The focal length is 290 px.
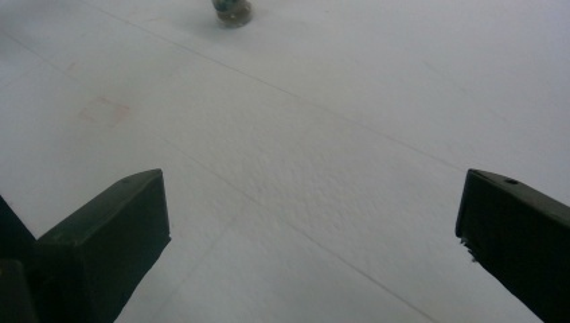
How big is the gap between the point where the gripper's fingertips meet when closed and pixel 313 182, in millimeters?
87

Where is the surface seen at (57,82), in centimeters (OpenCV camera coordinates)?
(-23.1, -8.0, 29.4)

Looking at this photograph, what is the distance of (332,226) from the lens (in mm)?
181

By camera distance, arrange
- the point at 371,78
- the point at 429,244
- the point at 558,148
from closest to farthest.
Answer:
the point at 429,244 < the point at 558,148 < the point at 371,78

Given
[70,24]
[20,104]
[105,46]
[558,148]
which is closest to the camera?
[558,148]

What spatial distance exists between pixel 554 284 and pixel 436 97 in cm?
18.8

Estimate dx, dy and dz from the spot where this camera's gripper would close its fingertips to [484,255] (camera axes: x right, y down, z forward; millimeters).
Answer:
(47, 19, -32)

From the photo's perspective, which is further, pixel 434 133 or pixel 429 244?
pixel 434 133

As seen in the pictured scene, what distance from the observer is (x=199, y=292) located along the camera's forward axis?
0.170 meters

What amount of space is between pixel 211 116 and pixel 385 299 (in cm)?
18.2

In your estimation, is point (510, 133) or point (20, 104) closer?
point (510, 133)

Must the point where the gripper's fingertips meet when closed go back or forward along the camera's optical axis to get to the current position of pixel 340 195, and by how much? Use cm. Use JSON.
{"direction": "forward", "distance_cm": 7.9}

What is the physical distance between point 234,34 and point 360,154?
0.622ft

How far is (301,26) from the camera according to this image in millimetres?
294

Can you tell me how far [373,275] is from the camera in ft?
0.536

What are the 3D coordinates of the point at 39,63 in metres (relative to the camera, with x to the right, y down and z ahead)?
(-0.266, -0.106, 0.315)

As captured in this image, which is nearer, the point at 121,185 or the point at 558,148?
the point at 121,185

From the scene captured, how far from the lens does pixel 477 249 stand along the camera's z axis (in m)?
0.083

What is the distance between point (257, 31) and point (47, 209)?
0.782 ft

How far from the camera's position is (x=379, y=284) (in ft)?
0.525

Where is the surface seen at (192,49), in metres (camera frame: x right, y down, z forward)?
(-0.093, -0.114, 0.296)

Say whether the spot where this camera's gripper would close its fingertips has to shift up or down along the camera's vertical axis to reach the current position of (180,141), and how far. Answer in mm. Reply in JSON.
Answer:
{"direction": "up", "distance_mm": 22}

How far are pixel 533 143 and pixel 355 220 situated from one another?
0.132 meters

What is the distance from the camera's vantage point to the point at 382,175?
7.67 inches

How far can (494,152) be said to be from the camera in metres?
0.194

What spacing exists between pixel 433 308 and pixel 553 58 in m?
0.222

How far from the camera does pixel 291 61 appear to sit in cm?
26.7
